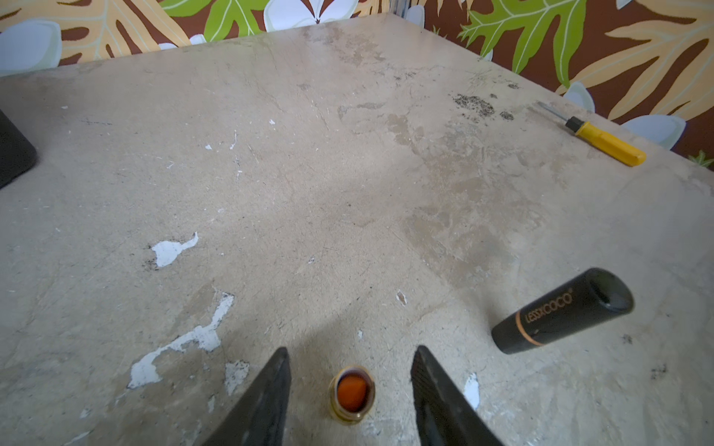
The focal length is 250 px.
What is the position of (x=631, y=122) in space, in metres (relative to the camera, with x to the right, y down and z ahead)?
(0.445, -0.145, 0.401)

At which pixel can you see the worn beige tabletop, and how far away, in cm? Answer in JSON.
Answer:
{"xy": [347, 173], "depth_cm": 24.7}

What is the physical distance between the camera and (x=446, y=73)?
1.327 feet

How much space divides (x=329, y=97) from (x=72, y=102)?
0.28 meters

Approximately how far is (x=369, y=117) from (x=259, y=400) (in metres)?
0.29

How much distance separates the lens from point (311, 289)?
0.18 meters

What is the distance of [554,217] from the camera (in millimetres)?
240

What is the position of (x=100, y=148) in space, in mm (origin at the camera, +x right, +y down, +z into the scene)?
(-238, -62, 234)

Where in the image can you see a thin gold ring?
[529, 329]

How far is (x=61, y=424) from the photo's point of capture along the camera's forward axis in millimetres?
124

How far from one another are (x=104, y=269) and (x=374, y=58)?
421mm

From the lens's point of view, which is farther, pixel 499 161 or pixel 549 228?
pixel 499 161

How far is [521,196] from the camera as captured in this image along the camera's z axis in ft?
0.83

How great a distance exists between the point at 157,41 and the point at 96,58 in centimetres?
8.1

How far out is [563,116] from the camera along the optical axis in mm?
338

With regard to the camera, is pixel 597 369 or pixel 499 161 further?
pixel 499 161

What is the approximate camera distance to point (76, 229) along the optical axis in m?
0.18

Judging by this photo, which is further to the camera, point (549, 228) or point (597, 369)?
point (549, 228)

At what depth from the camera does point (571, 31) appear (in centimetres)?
41.0
